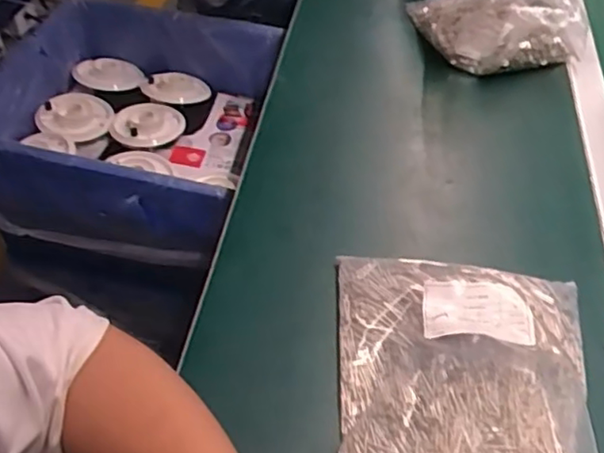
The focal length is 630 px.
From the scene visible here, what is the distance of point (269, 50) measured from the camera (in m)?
1.119

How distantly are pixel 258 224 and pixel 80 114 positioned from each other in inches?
25.92

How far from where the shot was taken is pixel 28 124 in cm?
108.3

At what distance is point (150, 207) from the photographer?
882 millimetres

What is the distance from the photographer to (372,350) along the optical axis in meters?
0.480

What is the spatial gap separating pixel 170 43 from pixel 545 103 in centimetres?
70.4

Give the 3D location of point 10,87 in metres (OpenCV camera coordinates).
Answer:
(-0.490, -0.234, 1.052)

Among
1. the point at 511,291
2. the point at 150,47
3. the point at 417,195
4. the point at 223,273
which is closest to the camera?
the point at 511,291

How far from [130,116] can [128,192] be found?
0.922 ft

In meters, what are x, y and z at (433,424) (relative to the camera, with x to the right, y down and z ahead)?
(0.095, 0.142, 0.449)

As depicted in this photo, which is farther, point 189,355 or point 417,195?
point 417,195

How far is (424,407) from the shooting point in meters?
0.451

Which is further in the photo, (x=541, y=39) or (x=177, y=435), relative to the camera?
(x=541, y=39)

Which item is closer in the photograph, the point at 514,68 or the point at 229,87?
the point at 514,68

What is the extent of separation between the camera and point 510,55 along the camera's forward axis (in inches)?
28.99

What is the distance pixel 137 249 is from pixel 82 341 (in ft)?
1.733

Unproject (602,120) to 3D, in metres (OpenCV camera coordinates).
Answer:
(0.333, -0.117, 0.692)

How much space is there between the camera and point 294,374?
503 millimetres

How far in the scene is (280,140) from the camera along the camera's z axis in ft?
2.120

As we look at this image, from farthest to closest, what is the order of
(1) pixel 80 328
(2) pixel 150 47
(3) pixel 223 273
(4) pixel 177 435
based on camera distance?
(2) pixel 150 47, (3) pixel 223 273, (1) pixel 80 328, (4) pixel 177 435

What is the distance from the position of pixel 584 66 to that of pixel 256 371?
1.770 feet

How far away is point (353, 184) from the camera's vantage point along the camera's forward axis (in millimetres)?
604

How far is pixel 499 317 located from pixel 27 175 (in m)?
0.701
